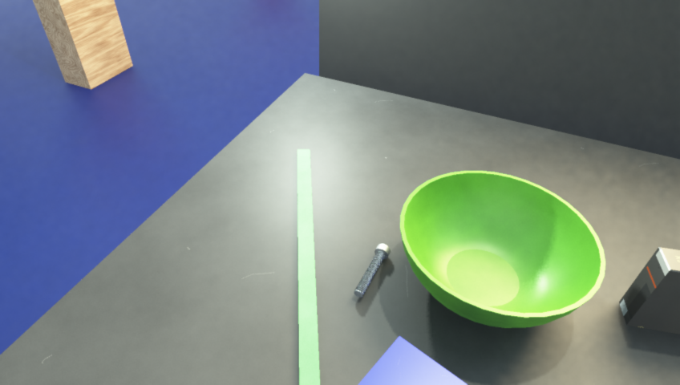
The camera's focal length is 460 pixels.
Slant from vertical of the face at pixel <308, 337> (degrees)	90
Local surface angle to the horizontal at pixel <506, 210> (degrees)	58
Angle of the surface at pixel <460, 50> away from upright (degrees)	0
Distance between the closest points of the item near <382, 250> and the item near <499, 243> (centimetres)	2.3
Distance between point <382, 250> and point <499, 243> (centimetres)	10.5
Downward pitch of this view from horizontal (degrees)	41
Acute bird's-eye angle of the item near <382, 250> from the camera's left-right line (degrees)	63
